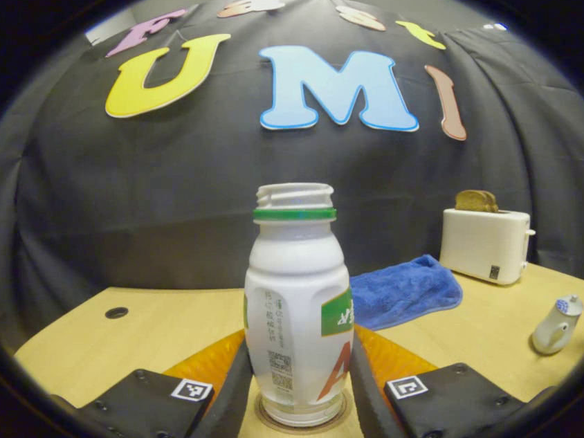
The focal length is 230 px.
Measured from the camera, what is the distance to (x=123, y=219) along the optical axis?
1.371 feet

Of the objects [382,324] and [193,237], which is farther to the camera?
[193,237]

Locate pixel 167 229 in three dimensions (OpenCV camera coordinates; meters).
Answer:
(-0.275, 0.022, 0.438)

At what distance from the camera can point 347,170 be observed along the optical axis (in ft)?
1.516

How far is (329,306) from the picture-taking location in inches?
3.34

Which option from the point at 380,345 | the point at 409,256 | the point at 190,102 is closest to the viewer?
the point at 380,345

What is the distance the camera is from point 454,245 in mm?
455

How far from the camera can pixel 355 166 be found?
46.3 centimetres

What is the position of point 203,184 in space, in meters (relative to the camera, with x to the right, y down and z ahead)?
(-0.182, -0.083, 0.432)

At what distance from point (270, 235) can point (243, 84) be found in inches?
18.94

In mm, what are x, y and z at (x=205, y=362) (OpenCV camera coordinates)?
(-43, 77, 81)

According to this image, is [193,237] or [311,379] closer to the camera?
[311,379]

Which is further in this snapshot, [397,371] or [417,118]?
[417,118]

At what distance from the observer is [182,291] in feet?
1.539

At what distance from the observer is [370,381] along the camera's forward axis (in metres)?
0.063

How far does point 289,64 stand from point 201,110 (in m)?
0.239

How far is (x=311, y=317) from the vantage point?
0.082 m

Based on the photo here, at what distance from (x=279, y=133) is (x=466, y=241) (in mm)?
515

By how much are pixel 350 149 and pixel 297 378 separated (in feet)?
1.550

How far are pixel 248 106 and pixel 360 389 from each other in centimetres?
51.5

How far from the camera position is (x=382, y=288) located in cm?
35.0

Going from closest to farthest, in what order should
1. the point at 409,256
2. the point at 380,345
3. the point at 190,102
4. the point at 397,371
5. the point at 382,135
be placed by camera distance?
the point at 397,371
the point at 380,345
the point at 190,102
the point at 382,135
the point at 409,256

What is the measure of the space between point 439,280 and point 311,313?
15.35 inches
